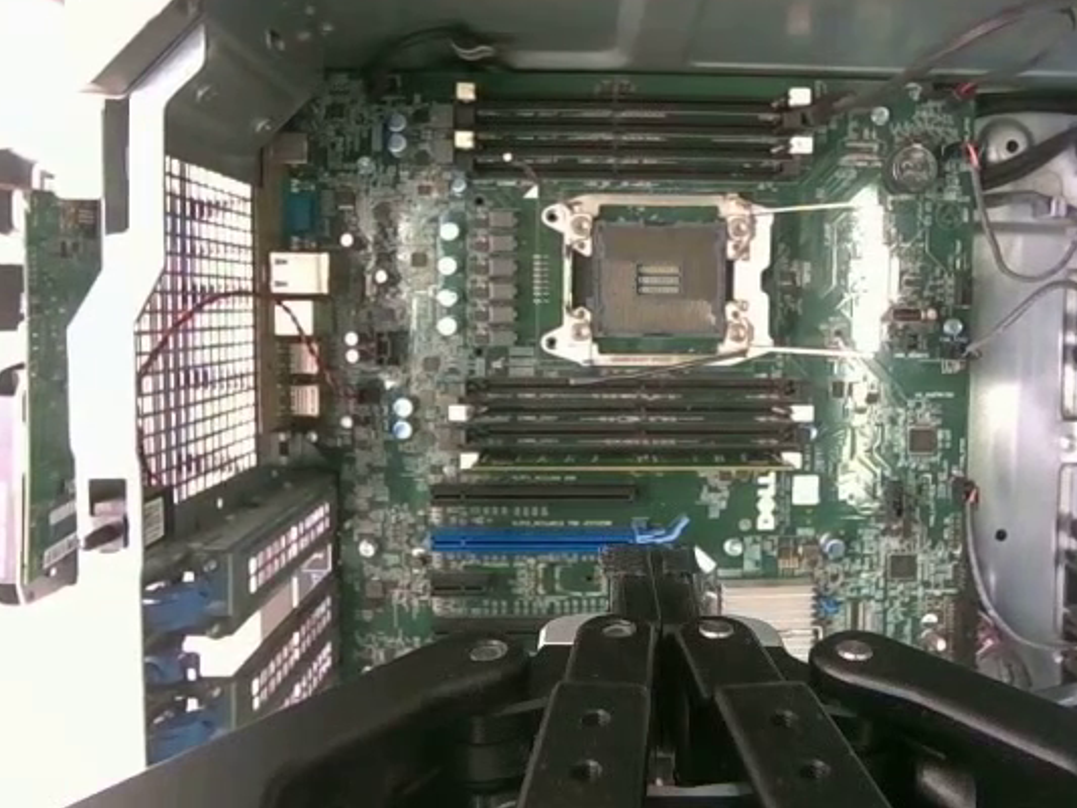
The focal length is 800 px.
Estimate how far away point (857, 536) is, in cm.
36.1
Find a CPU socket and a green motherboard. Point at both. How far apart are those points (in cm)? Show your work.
CPU socket: pixel (665, 269), depth ≈ 35.2 cm
Green motherboard: pixel (635, 310), depth ≈ 35.2 cm
Gap across the image ≈ 2.2 cm
Depth gap = 35.2 - 35.2 = 0.0 cm
Straight-line distance = √(gap across the image² + depth gap²) = √(2.2² + 0.0²) = 2.2 cm
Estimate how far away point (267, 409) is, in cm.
32.3
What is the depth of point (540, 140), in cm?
34.8
